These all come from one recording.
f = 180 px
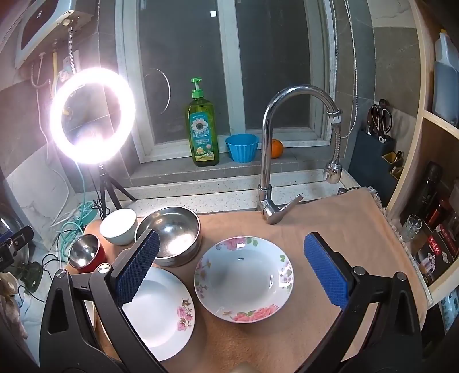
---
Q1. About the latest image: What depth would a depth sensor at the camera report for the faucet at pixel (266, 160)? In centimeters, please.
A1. 38.1 centimetres

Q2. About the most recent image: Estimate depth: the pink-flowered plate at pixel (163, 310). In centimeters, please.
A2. 23.4 centimetres

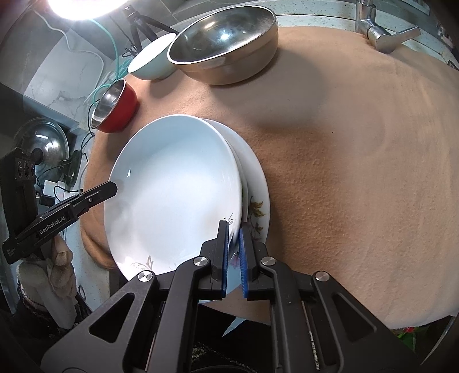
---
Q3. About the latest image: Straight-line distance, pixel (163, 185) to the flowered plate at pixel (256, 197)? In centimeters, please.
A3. 10.4 centimetres

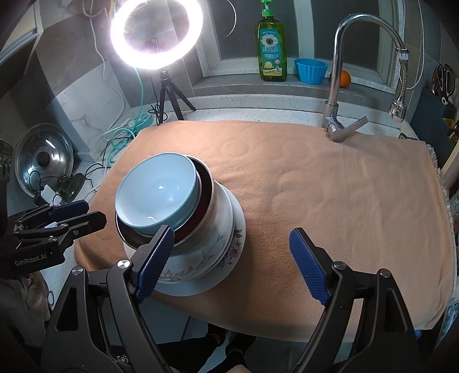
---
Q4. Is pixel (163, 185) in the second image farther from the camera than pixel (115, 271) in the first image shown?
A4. yes

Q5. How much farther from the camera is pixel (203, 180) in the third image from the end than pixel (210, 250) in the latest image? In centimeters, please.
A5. 35.0 centimetres

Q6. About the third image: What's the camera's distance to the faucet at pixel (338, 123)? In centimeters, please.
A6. 32.7 centimetres

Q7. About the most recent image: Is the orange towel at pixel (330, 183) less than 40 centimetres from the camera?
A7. yes

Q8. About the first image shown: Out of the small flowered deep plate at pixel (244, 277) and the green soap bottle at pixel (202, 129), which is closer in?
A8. the small flowered deep plate

